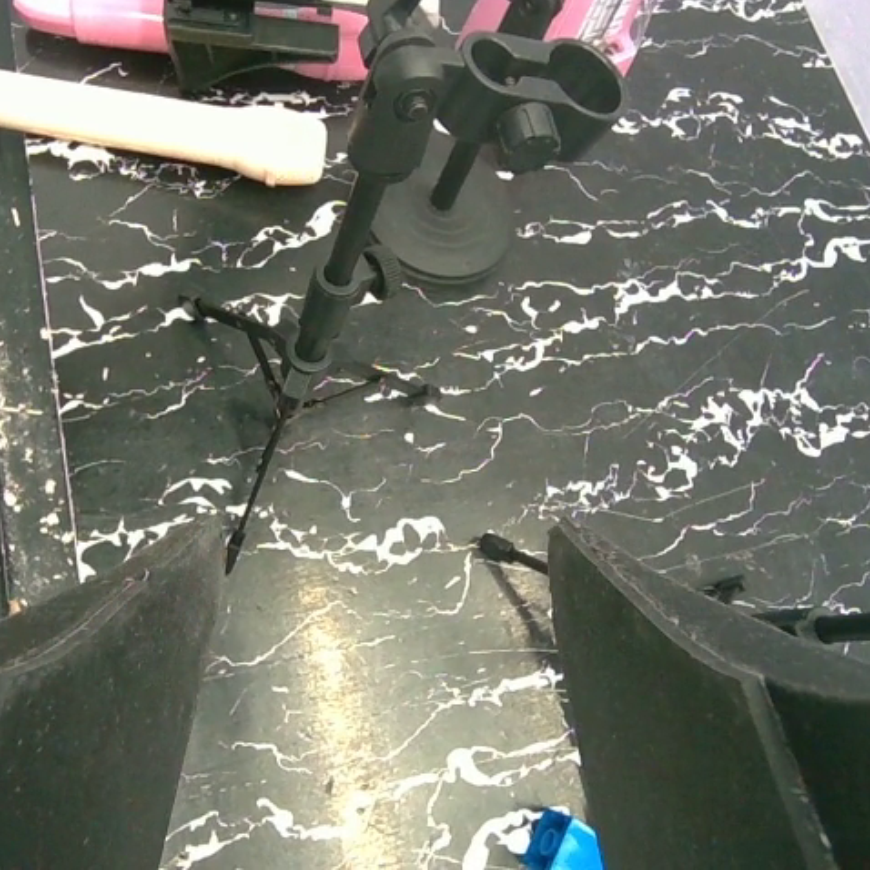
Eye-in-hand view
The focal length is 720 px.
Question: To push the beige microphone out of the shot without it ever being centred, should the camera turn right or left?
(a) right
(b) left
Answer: a

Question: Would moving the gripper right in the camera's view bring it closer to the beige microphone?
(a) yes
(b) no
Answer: b

